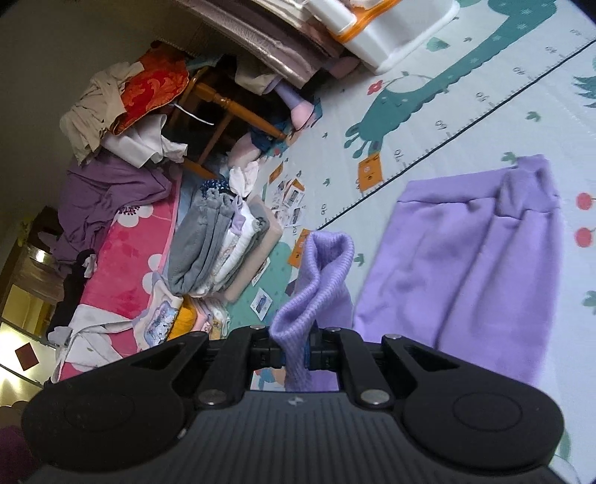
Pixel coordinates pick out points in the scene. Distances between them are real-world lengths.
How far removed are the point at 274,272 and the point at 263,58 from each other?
2.200 ft

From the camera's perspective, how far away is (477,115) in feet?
1.077

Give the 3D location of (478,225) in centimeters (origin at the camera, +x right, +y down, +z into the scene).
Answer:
(21.5, -3.0, 26.7)

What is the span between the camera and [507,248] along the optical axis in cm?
21.9

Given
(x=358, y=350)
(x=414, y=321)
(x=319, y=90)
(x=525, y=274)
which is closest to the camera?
(x=358, y=350)

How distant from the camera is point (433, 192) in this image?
34.4cm

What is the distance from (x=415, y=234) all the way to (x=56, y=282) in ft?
4.987

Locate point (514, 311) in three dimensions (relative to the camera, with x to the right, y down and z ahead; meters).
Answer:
(0.208, 0.057, 0.192)

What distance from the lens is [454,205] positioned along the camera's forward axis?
310 millimetres

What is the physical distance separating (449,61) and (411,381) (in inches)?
25.04

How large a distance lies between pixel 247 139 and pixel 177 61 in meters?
0.492

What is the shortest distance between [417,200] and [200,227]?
0.445m

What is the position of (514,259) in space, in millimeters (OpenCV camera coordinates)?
(218, 8, 207)

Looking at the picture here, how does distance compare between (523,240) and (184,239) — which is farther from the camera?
(184,239)

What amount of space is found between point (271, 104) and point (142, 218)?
0.699 metres

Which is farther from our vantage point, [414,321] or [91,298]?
[91,298]

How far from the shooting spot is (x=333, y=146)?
661 mm

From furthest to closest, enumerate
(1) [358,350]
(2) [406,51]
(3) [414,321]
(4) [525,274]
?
(2) [406,51], (3) [414,321], (4) [525,274], (1) [358,350]

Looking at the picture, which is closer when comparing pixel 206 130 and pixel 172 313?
pixel 172 313

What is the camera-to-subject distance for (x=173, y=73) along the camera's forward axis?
2.569 feet

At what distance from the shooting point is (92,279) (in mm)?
794

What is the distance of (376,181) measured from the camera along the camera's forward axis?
18.88 inches

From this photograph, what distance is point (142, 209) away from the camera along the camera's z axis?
1.028 meters
